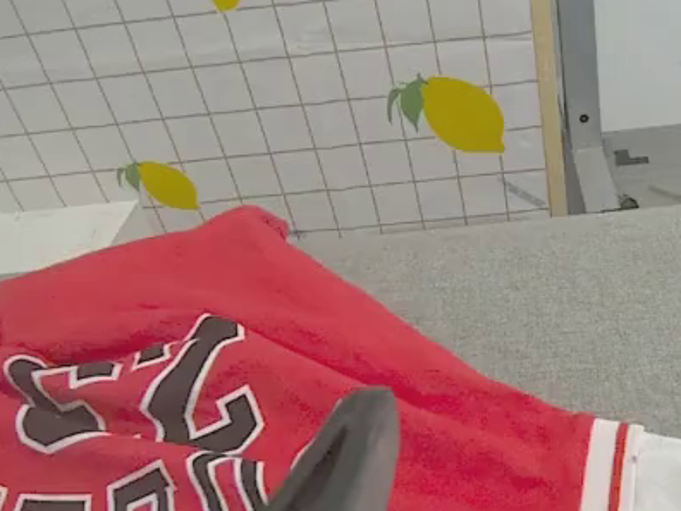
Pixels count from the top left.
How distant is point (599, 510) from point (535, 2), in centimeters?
67.7cm.
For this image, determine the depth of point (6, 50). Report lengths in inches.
37.2in.
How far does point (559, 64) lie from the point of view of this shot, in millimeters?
973mm.
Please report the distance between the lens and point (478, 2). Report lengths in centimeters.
83.4cm.
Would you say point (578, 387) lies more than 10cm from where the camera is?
Yes.
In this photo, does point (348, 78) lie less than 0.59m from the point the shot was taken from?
No.
